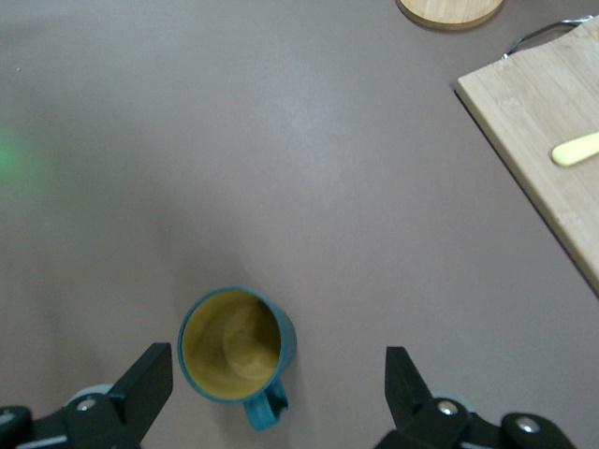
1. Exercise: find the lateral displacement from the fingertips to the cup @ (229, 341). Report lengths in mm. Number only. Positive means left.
61
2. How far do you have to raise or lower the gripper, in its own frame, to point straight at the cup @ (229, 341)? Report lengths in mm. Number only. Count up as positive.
-65
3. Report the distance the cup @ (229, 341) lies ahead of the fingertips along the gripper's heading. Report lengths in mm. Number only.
185
